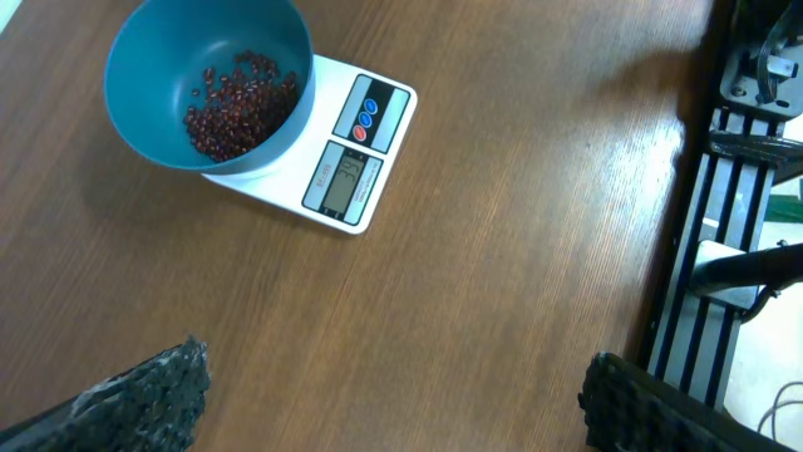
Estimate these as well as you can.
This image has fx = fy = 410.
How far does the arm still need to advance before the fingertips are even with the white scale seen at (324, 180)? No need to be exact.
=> 28 cm
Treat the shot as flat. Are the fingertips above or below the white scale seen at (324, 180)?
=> below
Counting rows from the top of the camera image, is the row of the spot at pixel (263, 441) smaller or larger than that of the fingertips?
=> larger
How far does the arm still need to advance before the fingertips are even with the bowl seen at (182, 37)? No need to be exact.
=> 33 cm
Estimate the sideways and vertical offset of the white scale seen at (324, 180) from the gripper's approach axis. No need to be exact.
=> left 7 cm / down 5 cm
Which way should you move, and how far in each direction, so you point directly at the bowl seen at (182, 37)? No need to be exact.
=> left 20 cm / up 7 cm
